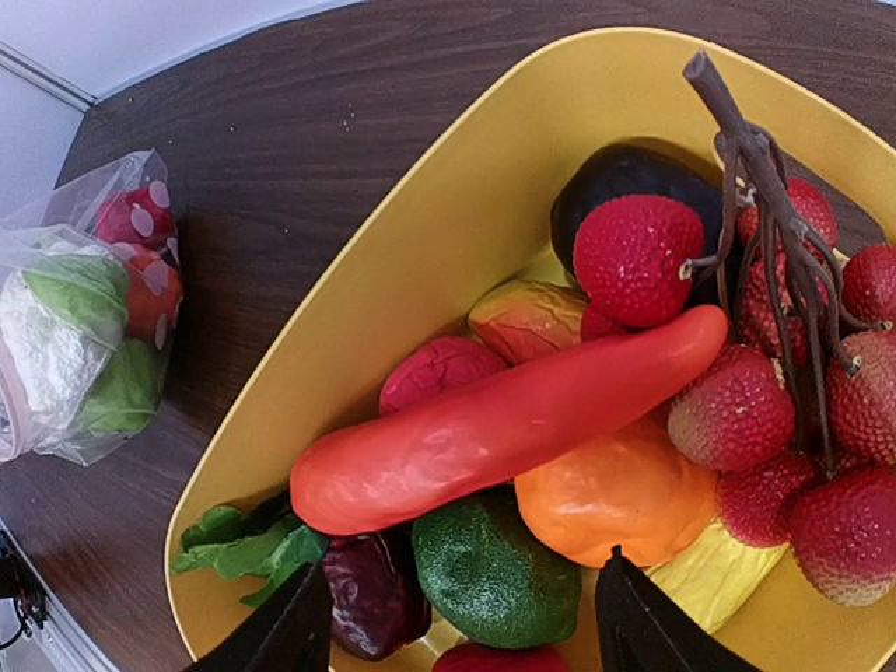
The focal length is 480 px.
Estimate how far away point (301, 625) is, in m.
0.073
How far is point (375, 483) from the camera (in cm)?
15.5
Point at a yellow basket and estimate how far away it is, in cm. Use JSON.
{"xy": [458, 227], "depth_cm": 18.5}
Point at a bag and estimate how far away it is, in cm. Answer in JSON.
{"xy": [91, 293], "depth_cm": 20.6}
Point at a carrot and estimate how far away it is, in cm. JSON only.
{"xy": [374, 475], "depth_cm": 15.5}
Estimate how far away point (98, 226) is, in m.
0.292
